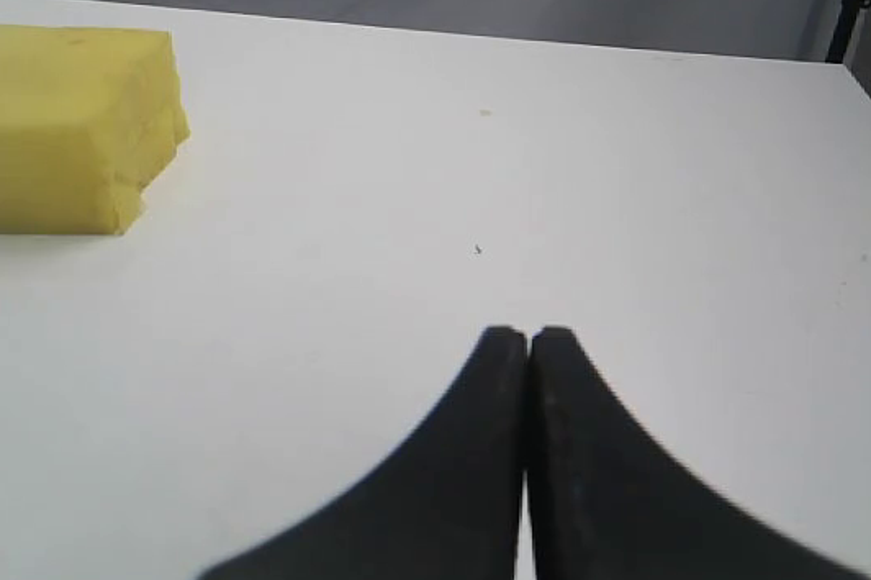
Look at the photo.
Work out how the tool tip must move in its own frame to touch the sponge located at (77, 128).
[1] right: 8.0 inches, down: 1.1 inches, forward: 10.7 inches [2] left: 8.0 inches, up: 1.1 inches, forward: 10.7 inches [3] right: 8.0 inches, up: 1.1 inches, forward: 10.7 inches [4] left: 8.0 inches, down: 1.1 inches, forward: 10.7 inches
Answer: 4
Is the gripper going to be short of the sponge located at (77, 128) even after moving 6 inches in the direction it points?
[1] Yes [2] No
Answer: 1
